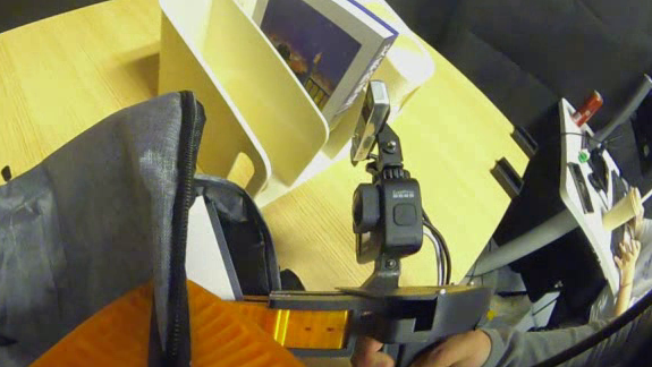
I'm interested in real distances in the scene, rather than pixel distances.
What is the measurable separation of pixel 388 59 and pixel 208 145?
0.27 metres

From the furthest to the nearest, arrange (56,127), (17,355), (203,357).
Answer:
(56,127), (17,355), (203,357)

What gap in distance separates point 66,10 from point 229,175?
45.9 centimetres

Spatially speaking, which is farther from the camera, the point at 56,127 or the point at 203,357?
the point at 56,127

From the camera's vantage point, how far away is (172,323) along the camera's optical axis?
102mm

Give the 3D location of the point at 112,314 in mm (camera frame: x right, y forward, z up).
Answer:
(-66, 100, -53)

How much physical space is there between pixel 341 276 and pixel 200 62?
1.080 feet

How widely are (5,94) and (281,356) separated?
527 millimetres

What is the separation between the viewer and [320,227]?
469 mm

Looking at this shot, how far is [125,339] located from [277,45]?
0.39m

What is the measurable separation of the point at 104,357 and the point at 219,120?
0.29 metres

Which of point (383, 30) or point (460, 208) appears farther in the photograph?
point (460, 208)

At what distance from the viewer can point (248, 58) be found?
0.38 metres

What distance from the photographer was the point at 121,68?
0.45m

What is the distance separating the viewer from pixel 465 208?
612mm

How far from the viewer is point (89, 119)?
0.39m

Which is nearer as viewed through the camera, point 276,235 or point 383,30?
point 383,30

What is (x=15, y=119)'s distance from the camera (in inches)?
13.20

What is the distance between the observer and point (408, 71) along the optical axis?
472mm

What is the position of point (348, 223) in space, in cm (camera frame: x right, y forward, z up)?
(3.3, 49.0, -6.0)

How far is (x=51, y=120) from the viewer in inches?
14.21

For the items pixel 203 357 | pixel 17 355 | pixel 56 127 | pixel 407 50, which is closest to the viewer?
pixel 203 357

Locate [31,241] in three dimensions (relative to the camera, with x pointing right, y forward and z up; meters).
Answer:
(-0.279, 0.266, -0.078)
